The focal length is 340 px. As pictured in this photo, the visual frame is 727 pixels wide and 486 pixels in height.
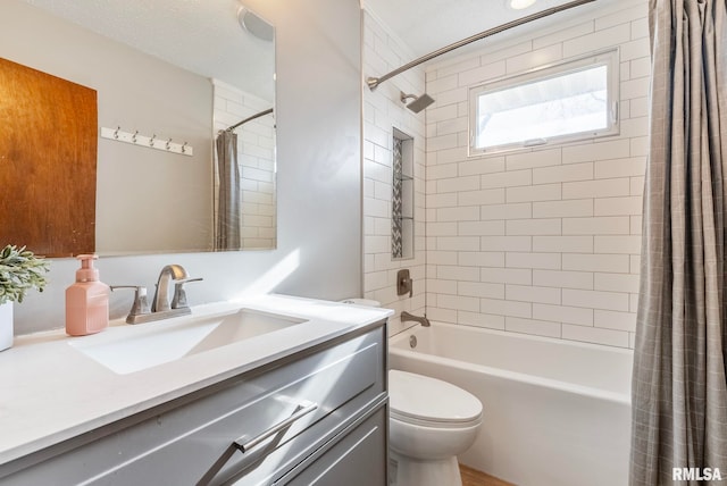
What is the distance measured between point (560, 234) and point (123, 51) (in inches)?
91.0

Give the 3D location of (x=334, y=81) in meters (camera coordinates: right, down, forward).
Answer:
(-0.15, -0.82, 1.75)

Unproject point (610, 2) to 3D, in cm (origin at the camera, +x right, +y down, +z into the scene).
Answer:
(141, -137, 196)

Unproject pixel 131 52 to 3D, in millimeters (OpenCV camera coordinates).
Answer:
(-688, -564, 1019)

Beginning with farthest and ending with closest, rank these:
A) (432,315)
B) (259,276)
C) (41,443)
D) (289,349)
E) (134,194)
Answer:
(432,315) → (259,276) → (134,194) → (289,349) → (41,443)

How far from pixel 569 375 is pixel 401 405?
1307 millimetres

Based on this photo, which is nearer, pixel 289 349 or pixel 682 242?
pixel 289 349

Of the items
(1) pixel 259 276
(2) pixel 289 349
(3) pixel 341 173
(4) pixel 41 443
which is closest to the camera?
(4) pixel 41 443

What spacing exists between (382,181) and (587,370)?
5.50ft

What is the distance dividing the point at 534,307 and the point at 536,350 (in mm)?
272

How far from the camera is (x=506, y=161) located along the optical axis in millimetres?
2312

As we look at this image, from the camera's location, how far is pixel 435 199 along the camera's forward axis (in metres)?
2.60

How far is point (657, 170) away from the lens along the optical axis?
127 cm

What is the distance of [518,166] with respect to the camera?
2.27 metres

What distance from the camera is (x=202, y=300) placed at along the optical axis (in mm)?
1172

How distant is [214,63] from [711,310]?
192 cm

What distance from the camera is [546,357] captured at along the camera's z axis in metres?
2.17

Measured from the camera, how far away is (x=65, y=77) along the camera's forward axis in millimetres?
889

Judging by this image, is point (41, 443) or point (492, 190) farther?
point (492, 190)

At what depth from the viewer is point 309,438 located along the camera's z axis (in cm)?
78

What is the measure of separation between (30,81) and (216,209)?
1.84 ft

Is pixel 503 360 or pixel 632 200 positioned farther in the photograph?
pixel 503 360

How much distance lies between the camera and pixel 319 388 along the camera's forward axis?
0.81m
